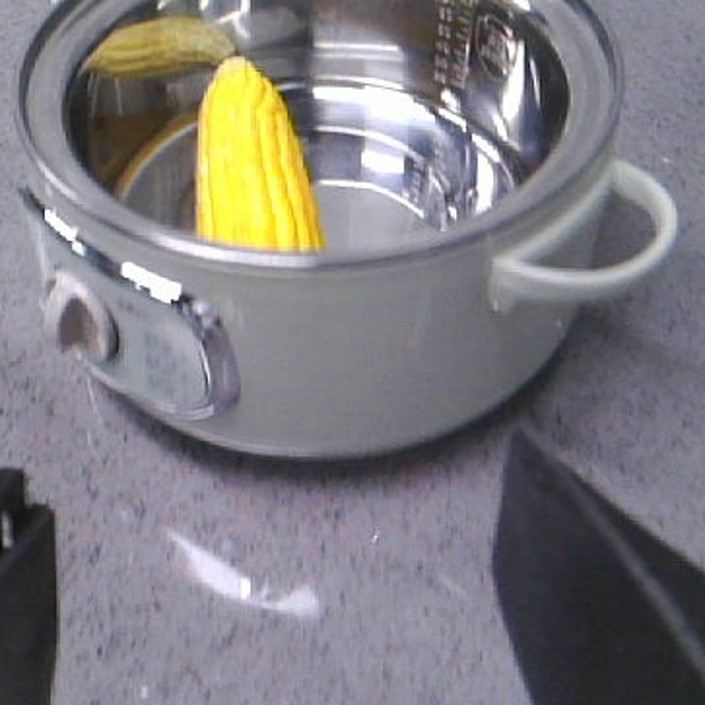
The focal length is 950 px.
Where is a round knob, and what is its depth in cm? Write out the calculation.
Pixel: (76, 315)
Edges: (47, 290), (112, 355)
Span in the image = √((112 − 47)² + (355 − 290)²) = 92 px
Real span ≈ 3.4 cm
Distance from the camera = focal length × real span ÷ span in the image = 950 × 3.4 ÷ 92 = 35.1 cm
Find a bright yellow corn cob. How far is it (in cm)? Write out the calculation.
Pixel: (253, 193)
Edges: (199, 153), (302, 153)
Span in the image = 302 − 199 = 103 px
Real span ≈ 4.5 cm
Distance from the camera = focal length × real span ÷ span in the image = 950 × 4.5 ÷ 103 = 41.5 cm
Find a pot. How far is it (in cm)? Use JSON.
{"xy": [443, 72], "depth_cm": 45.9}
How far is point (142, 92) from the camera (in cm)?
44.8
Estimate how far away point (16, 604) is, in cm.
10.2
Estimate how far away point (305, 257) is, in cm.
30.8
